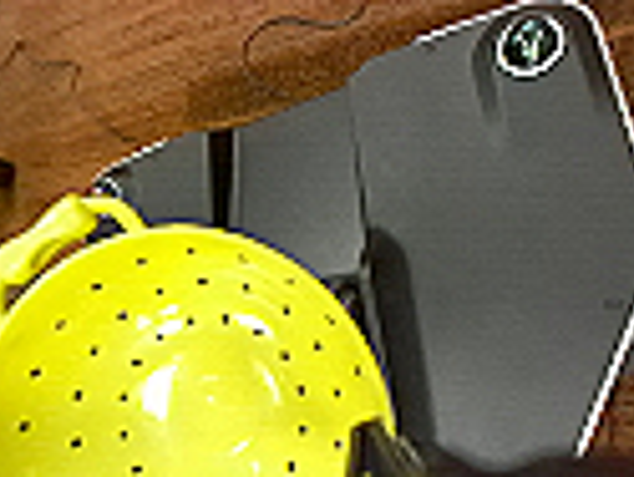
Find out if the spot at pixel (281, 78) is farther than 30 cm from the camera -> Yep.
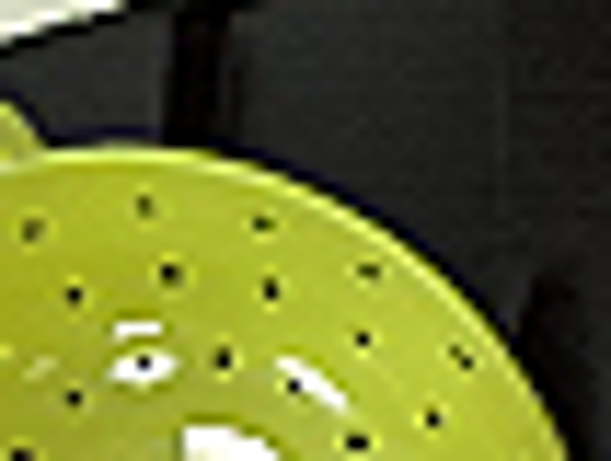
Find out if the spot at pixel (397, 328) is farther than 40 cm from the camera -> Nope.
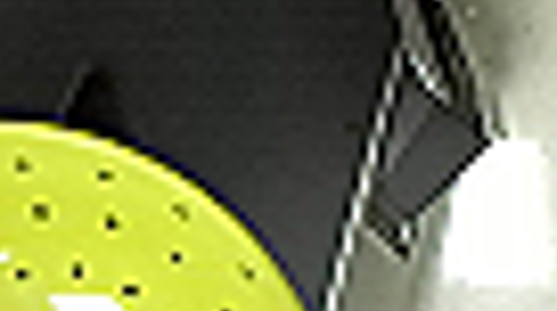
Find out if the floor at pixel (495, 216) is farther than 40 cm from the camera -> Yep.
